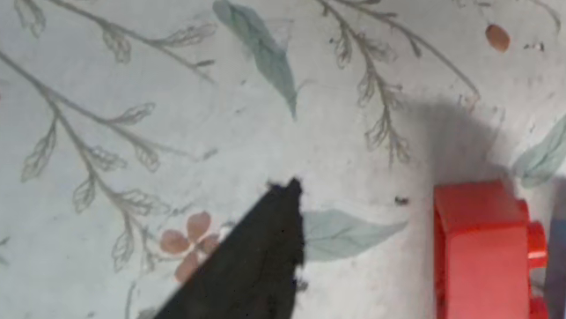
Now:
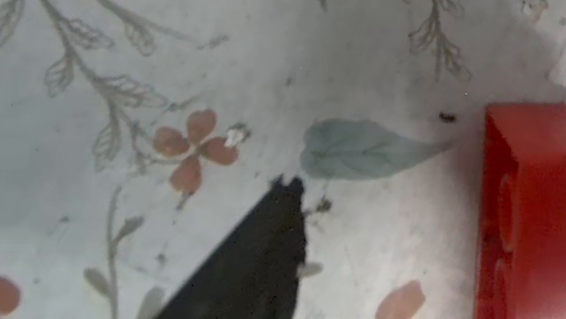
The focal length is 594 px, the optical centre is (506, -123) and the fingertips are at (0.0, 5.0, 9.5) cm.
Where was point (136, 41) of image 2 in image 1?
[145, 160]
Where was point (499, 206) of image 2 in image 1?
[435, 272]
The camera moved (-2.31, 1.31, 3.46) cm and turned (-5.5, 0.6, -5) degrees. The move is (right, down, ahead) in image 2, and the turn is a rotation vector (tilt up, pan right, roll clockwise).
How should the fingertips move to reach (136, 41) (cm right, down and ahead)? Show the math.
Same point in image 1: (145, 160)
Lens distortion: small, but non-square pixels can throw off triangulation
Depth ≈ 11.9 cm
Right of the camera ≈ -7.4 cm
Down from the camera ≈ 3.1 cm
From the fingertips = (right, down, depth) − fingertips = (-7.4, 3.1, 11.9) − (0.0, 5.0, 9.5) = (-7.4, -1.9, 2.4) cm
Between the fingers? no
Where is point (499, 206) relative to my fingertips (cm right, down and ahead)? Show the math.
Same point in image 1: (435, 272)
Lens distortion: small
Corrected for the turn = (435, 272) rotated by (5.5, -0.6, 5) degrees = (403, 188)
Shift in x = 403 − 499 = -96 px
Pixels from centre = 403 − 506 = -103 px
Depth = (focal length × move right − pixels from centre × move ahead) ÷ shift = (594 × (-2.31) − (-103) × 3.46) ÷ (-96) = (-1372.14 − (-356.38)) ÷ (-96) = -1015.76 ÷ (-96) = 10.6 cm
Right of the camera ≈ -0.1 cm
Down from the camera ≈ 5.5 cm
From the fingertips = (right, down, depth) − fingertips = (-0.1, 5.5, 10.6) − (0.0, 5.0, 9.5) = (-0.1, 0.5, 1.1) cm
Between the fingers? maybe
